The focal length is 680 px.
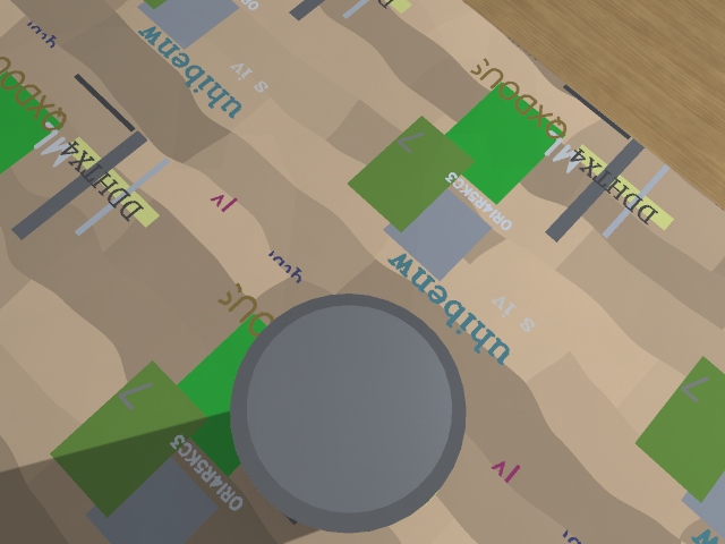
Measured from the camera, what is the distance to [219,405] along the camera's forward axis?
279 mm

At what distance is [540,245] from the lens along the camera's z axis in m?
0.312

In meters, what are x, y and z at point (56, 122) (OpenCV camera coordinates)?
(-0.141, -0.069, 0.315)

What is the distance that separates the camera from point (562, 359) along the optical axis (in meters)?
0.295

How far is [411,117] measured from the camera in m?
0.329

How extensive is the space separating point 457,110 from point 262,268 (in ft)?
0.402

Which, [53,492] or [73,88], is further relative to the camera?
[73,88]

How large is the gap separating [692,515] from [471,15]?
0.834 ft

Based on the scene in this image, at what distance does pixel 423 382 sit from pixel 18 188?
23.3cm

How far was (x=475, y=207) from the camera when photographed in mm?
316

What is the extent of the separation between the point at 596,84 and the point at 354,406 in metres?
1.096

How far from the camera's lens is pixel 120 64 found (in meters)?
0.327

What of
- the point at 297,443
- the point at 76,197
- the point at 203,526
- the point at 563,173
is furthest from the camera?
the point at 563,173

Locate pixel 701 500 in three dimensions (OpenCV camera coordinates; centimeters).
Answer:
(13.9, 9.3, 28.0)

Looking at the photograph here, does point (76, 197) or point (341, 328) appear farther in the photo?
point (76, 197)

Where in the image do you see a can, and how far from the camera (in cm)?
(348, 413), 14.9 cm

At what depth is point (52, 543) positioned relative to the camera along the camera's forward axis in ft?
0.846

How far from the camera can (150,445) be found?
272 mm
